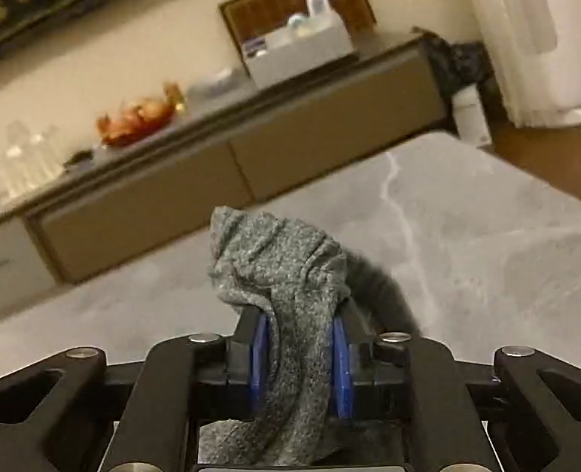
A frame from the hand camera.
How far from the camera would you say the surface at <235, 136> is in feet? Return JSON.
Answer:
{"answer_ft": 5.0}
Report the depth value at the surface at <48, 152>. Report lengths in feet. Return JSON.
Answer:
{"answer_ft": 5.3}
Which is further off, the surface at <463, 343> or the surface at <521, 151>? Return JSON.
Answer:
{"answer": "surface at <521, 151>"}
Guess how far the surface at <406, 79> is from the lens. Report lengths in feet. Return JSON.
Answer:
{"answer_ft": 5.1}
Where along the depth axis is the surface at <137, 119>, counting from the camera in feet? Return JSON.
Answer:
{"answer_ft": 5.3}
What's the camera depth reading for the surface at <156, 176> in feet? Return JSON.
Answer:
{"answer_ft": 5.0}
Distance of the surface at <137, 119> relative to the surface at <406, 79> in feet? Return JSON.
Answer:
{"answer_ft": 2.6}
